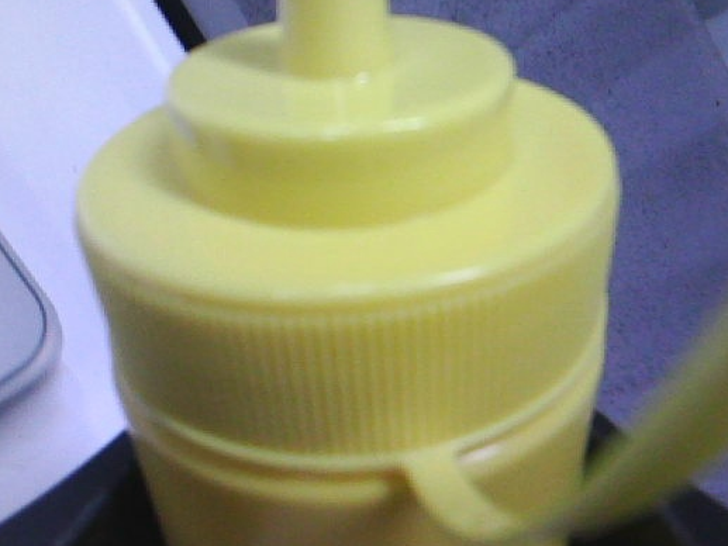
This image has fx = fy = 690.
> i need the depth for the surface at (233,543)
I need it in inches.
about 2.9in
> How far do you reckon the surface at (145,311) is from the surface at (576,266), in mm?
about 42mm
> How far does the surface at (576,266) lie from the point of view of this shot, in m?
about 0.069m
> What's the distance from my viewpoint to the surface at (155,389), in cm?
about 7.3cm
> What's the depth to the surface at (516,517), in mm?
about 77mm
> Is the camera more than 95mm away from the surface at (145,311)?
no
